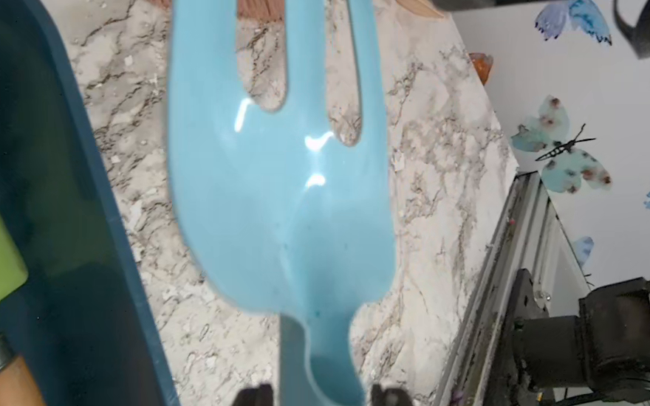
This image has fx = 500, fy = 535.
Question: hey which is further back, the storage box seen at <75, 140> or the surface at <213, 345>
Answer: the surface at <213, 345>

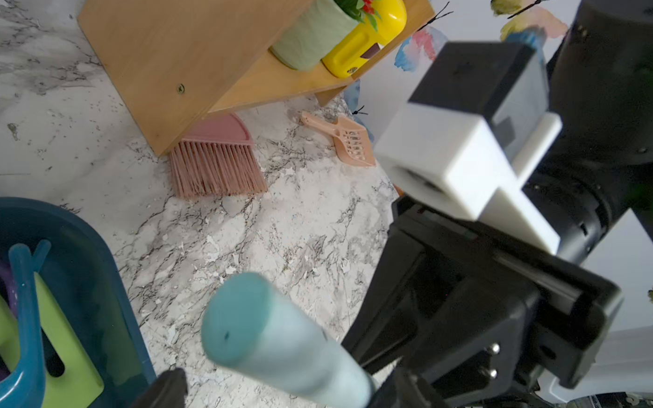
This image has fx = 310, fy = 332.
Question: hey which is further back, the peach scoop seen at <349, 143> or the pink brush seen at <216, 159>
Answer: the peach scoop

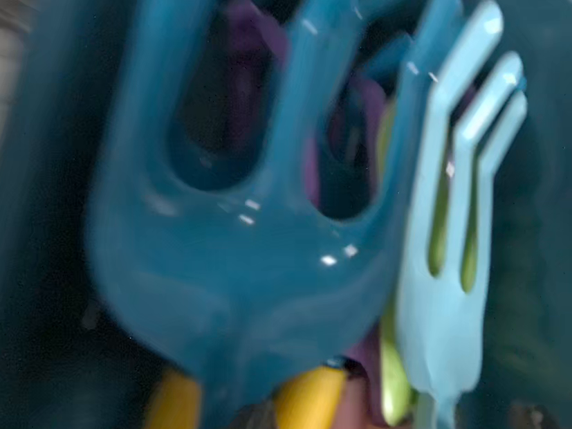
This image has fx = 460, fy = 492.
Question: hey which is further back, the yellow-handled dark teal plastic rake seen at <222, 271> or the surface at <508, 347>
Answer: the surface at <508, 347>

